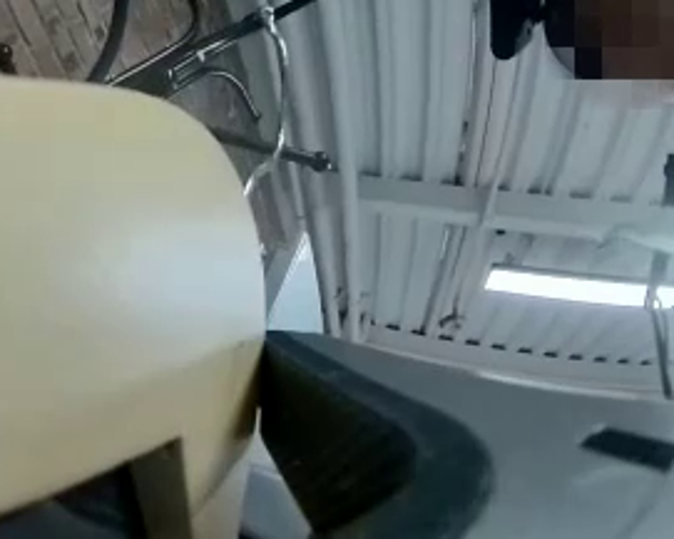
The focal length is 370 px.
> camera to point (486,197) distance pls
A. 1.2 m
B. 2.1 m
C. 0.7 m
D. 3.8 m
B. 2.1 m
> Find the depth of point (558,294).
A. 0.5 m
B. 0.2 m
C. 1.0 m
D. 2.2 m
D. 2.2 m
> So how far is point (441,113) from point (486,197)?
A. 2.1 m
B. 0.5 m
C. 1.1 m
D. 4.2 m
B. 0.5 m
